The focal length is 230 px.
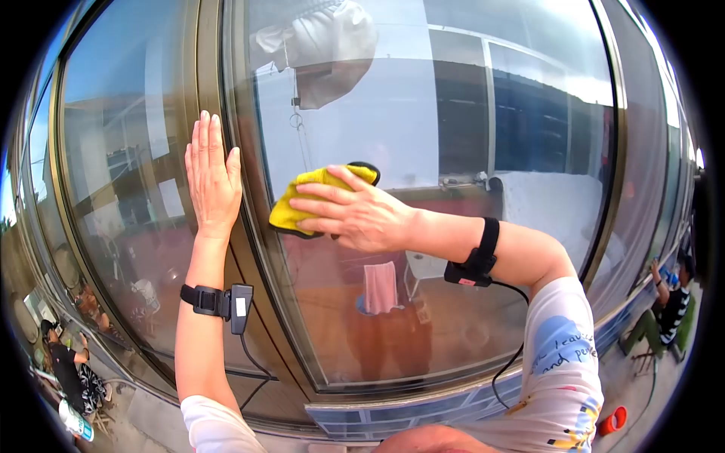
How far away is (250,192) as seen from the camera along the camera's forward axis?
33.3 cm

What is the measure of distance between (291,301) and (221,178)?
11.32 inches

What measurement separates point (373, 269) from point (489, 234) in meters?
1.05

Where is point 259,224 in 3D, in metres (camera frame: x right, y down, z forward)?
(-0.159, -0.008, 0.360)

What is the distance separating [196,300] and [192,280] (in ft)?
0.09

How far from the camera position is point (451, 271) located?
0.31m

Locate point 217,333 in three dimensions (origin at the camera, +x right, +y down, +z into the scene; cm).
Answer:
(-17.7, 13.5, 23.8)

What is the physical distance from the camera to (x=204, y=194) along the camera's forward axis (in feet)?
0.81

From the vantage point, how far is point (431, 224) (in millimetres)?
276

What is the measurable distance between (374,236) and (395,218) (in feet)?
0.12

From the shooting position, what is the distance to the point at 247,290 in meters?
0.28

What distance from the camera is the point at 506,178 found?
4.857 ft

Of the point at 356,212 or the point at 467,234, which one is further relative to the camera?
the point at 356,212

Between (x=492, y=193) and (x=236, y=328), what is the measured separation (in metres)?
1.77

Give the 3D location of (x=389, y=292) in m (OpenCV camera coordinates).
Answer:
(0.204, 0.384, 1.361)

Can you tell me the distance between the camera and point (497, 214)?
1.52 m

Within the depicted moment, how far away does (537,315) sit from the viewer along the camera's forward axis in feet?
0.62

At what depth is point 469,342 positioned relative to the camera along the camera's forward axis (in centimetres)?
125.7

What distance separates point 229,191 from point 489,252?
12.93 inches
